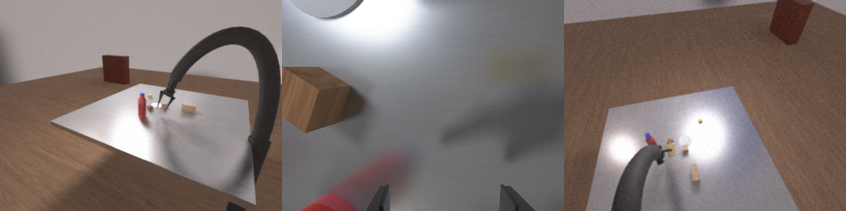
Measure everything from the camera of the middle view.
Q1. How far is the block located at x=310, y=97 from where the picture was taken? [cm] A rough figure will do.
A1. 15 cm

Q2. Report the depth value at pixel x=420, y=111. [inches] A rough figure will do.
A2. 6 in

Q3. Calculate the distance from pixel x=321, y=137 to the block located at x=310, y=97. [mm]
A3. 54 mm

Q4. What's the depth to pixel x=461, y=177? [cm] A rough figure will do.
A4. 16 cm

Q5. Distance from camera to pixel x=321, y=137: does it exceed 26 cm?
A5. Nope

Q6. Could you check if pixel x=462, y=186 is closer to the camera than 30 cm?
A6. Yep

